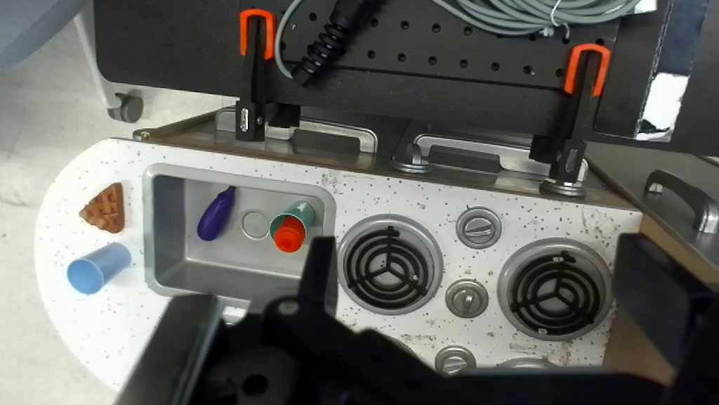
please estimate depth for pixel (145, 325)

767 mm.

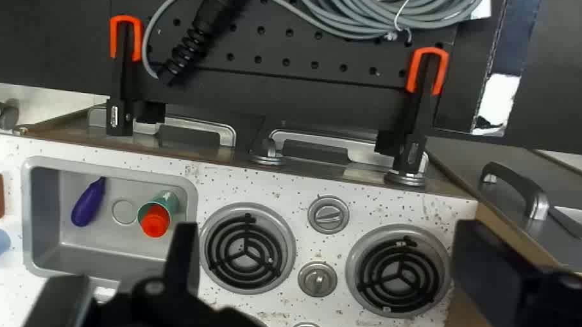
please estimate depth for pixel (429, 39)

431 mm.

